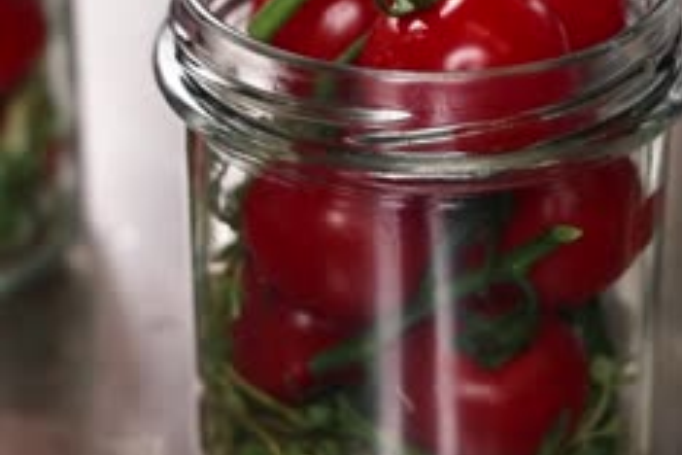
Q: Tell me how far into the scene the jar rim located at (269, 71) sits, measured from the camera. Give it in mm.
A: 602
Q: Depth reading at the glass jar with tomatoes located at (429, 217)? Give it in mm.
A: 597
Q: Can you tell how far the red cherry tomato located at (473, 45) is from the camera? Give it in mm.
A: 595
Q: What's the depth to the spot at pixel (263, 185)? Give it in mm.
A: 612
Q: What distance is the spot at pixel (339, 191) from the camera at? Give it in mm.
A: 601
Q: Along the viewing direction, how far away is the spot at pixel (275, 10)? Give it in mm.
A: 610
